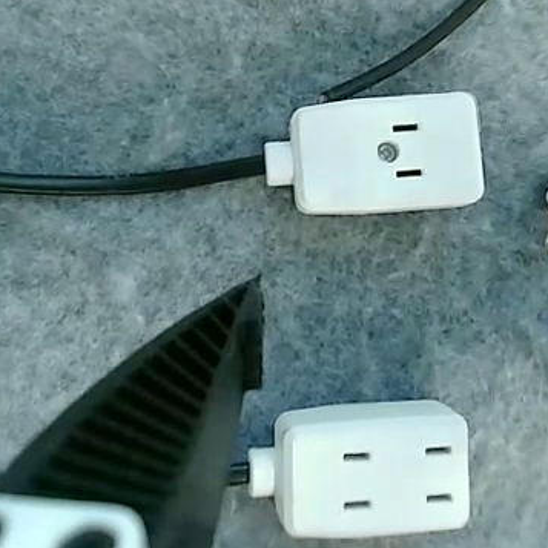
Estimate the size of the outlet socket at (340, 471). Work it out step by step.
Actual size ~ 5.7 cm
Opposite edges: (250, 476), (469, 465)
Apparent size = sqrt((469 - 250)**2 + (476 - 465)**2) = 219 px
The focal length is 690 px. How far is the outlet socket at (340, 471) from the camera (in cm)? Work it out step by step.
Depth = focal length * actual size / apparent size = 690 * 5.7 / 219 = 18.0 cm
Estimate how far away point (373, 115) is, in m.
0.190
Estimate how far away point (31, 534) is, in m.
0.073
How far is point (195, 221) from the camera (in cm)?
20.9
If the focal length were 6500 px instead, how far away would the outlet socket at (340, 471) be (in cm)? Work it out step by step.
Depth = focal length * actual size / apparent size = 6500 * 5.7 / 219 = 169.2 cm
